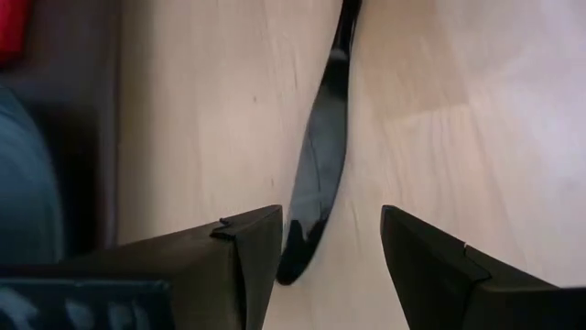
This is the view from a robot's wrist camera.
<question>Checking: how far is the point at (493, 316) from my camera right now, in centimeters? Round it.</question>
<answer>5</answer>
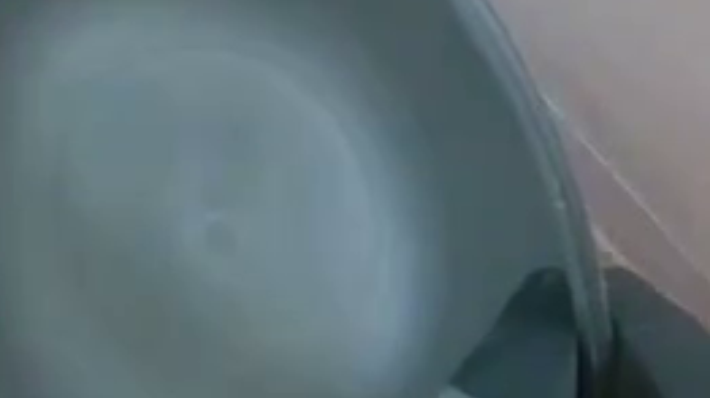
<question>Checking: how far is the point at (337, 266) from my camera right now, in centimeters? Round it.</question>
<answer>14</answer>
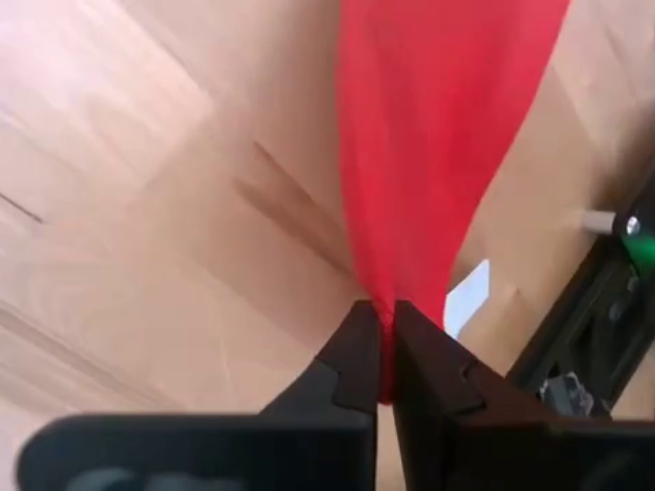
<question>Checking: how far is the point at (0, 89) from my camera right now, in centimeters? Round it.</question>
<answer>13</answer>
